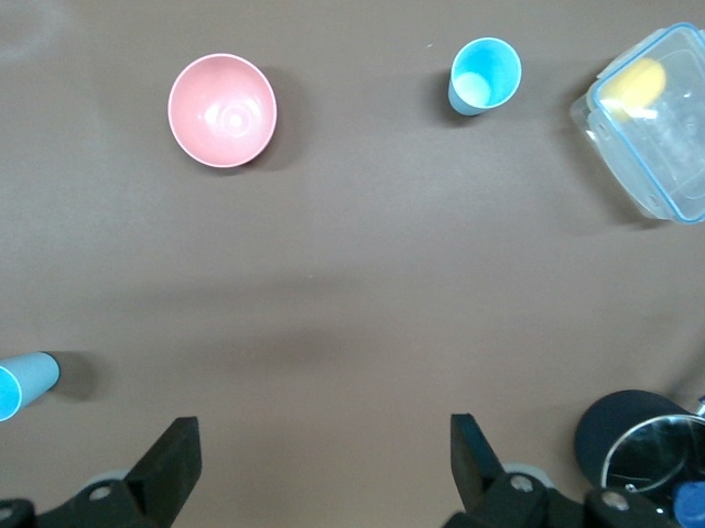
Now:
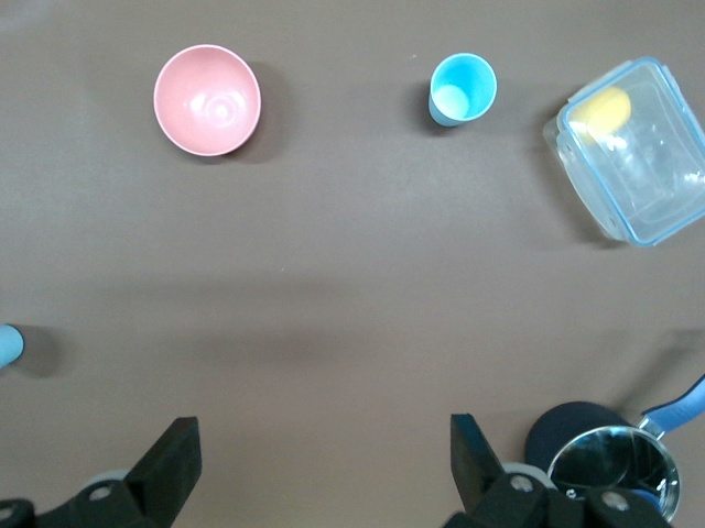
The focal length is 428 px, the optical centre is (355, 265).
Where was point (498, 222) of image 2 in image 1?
[530, 210]
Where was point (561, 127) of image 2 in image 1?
[592, 105]
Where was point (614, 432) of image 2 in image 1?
[672, 422]
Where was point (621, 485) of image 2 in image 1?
[681, 477]
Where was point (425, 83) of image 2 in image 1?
[443, 72]
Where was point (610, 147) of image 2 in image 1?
[647, 122]
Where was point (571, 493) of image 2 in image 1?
[630, 487]
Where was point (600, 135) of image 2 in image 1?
[635, 110]
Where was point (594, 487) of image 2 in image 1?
[653, 480]
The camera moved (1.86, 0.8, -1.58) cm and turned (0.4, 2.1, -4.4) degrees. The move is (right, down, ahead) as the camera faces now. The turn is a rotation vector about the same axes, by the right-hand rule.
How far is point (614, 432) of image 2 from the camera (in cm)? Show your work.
In image 1: (672, 422)
Lens distortion: small
With the camera's turn undone = (672, 422) rotated by (-0.4, -2.1, 4.4) degrees = (637, 444)
Shift in x = 637 − 614 = 23 px
Pixels from centre = 637 − 355 = 282 px
Depth = (focal length × move right − pixels from centre × move ahead) ÷ shift = (428 × 1.86 − 282 × (-1.58)) ÷ 23 = (796.08 − (-445.56)) ÷ 23 = 1241.64 ÷ 23 = 54.0 cm
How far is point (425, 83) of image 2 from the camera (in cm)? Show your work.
In image 1: (443, 72)
Lens distortion: small
With the camera's turn undone = (443, 72) rotated by (-0.4, -2.1, 4.4) degrees = (441, 84)
Shift in x = 441 − 425 = 16 px
Pixels from centre = 441 − 355 = 86 px
Depth = (focal length × move right − pixels from centre × move ahead) ÷ shift = (428 × 1.86 − 86 × (-1.58)) ÷ 16 = (796.08 − (-135.88)) ÷ 16 = 931.96 ÷ 16 = 58.2 cm
